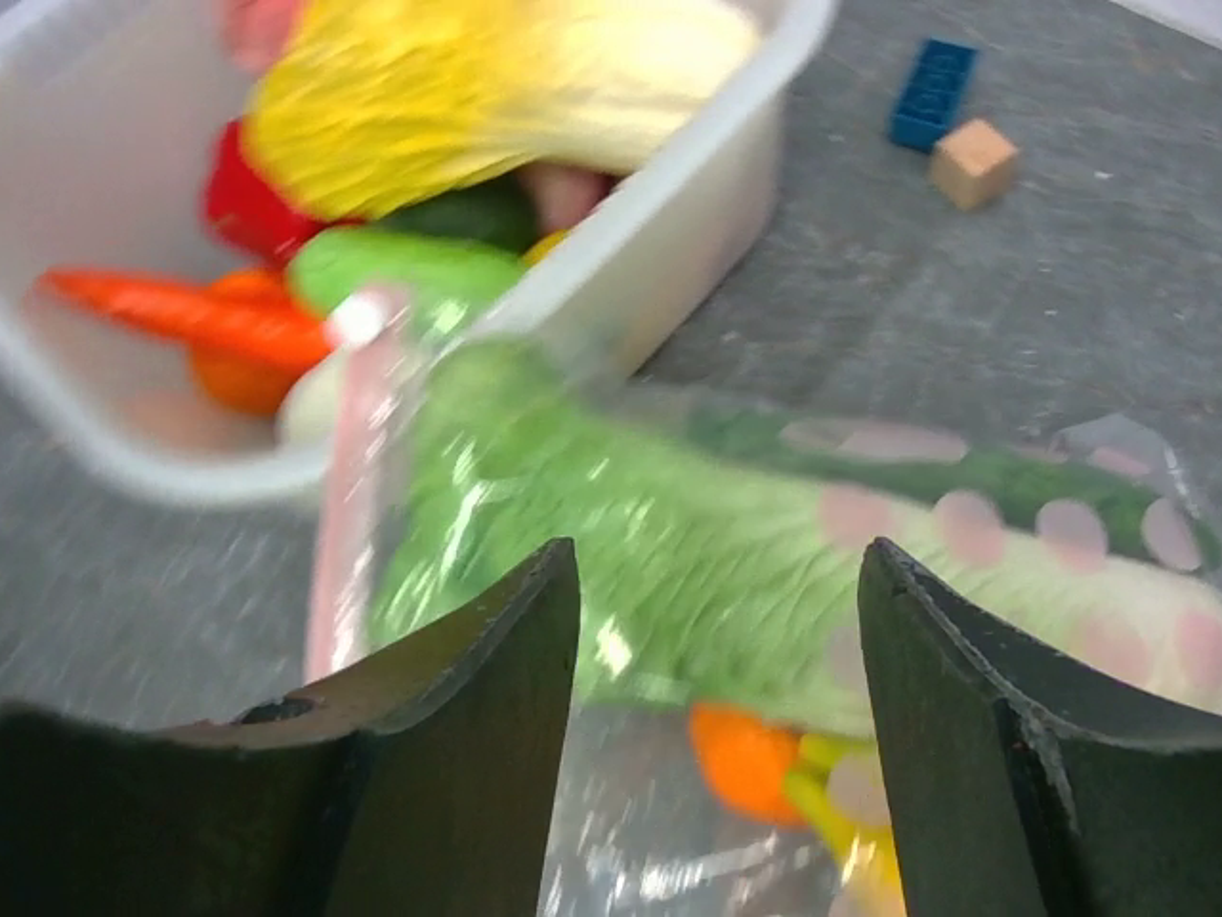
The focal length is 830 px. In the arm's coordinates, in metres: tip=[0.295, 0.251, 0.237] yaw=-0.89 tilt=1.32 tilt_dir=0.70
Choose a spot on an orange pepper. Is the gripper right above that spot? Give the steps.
Orange pepper: at (745, 749)
Spot straight below the gripper: (742, 653)
Gap right in the image ≈ -0.002 m
Gap up in the image ≈ -0.020 m
Image right, in the arm's axes = (cos(yaw), sin(yaw)) = (cos(-0.89), sin(-0.89)) = (0.629, -0.777)
Image up, in the arm's axes = (-sin(yaw), cos(yaw)) = (0.777, 0.629)
Move = gap right * image right + gap up * image up = -0.002 * (0.629, -0.777) + (-0.020) * (0.777, 0.629) = (-0.017, -0.011) m
New position = tip + move = (0.295, 0.251) + (-0.017, -0.011) = (0.278, 0.240) m
Distance to move = sqrt((-0.017)^2 + (-0.011)^2) = 0.02025 m
Lined up (within 0.02 m)? 0.02025 >= 0.02, so no
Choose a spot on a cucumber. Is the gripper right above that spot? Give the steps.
Cucumber: at (485, 214)
Spot straight below the gripper: (742, 653)
Gap right in the image ≈ -0.114 m
Gap up in the image ≈ 0.204 m
Image right, in the arm's axes = (cos(yaw), sin(yaw)) = (cos(-0.89), sin(-0.89)) = (0.629, -0.777)
Image up, in the arm's axes = (-sin(yaw), cos(yaw)) = (0.777, 0.629)
Move = gap right * image right + gap up * image up = -0.114 * (0.629, -0.777) + 0.204 * (0.777, 0.629) = (0.087, 0.217) m
New position = tip + move = (0.295, 0.251) + (0.087, 0.217) = (0.382, 0.468) m
Distance to move = sqrt(0.087^2 + 0.217^2) = 0.234 m
Lined up (within 0.02 m)? 0.234 >= 0.02, so no
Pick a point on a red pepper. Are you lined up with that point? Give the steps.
Red pepper: at (256, 220)
Spot straight below the gripper: (742, 653)
Gap right in the image ≈ -0.234 m
Gap up in the image ≈ 0.222 m
Image right, in the arm's axes = (cos(yaw), sin(yaw)) = (cos(-0.89), sin(-0.89)) = (0.629, -0.777)
Image up, in the arm's axes = (-sin(yaw), cos(yaw)) = (0.777, 0.629)
Move = gap right * image right + gap up * image up = -0.234 * (0.629, -0.777) + 0.222 * (0.777, 0.629) = (0.025, 0.321) m
New position = tip + move = (0.295, 0.251) + (0.025, 0.321) = (0.320, 0.572) m
Distance to move = sqrt(0.025^2 + 0.321^2) = 0.322 m
Lined up (within 0.02 m)? 0.322 >= 0.02, so no
